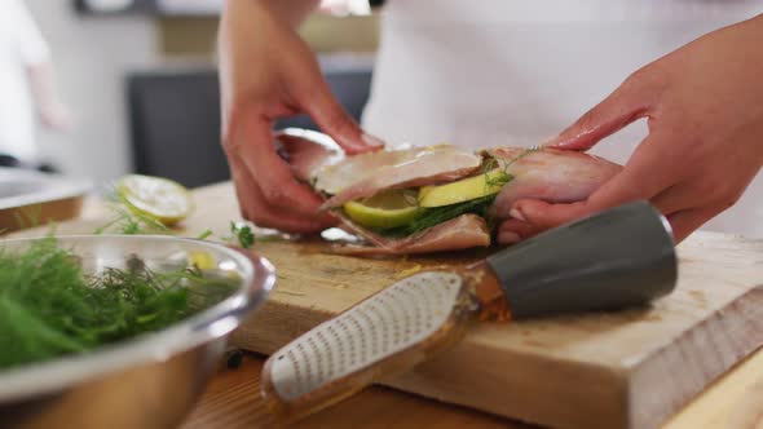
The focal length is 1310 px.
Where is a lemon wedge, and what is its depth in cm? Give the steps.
Location: (463, 189)
Edges: (419, 200), (510, 177)
Size in the image = √((510 - 419)² + (200 - 177)²) = 94 px
Actual size ≈ 5.1 cm
Distance from the camera = focal length · actual size / size in the image = 1310 · 5.1 / 94 = 71.1 cm
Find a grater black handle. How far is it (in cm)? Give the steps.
Location: (590, 264)
Edges: (502, 284), (674, 246)
Size in the image = √((674 - 502)² + (284 - 246)²) = 176 px
Actual size ≈ 7.7 cm
Distance from the camera = focal length · actual size / size in the image = 1310 · 7.7 / 176 = 57.3 cm
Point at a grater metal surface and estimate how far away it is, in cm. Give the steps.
Location: (366, 334)
Edges: (273, 383), (462, 282)
Size in the image = √((462 - 273)² + (383 - 282)²) = 214 px
Actual size ≈ 9.1 cm
Distance from the camera = focal length · actual size / size in the image = 1310 · 9.1 / 214 = 55.7 cm
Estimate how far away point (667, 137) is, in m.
0.62
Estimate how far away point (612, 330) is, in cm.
57.9
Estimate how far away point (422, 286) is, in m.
0.58
